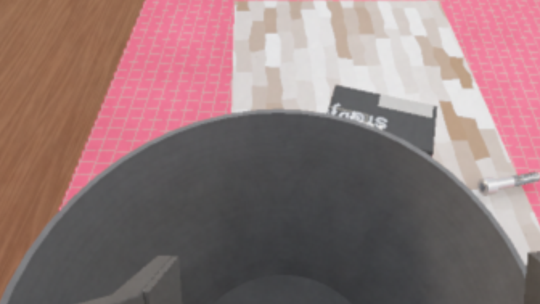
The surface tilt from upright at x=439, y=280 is 8°.
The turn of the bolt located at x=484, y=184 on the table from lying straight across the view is 11°.
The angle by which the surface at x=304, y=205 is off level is 80°.
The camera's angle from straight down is 37°.
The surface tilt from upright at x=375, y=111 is 90°.
